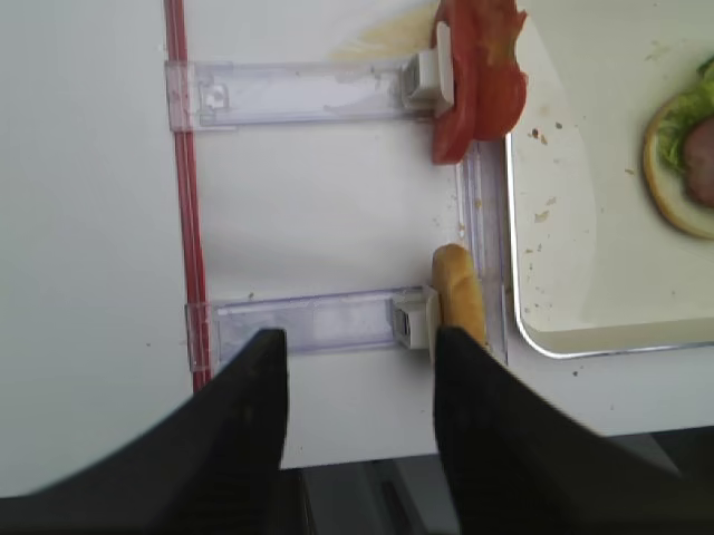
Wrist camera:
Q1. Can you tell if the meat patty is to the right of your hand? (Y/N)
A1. Y

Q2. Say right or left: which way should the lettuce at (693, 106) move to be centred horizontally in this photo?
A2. left

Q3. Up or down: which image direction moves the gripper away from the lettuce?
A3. down

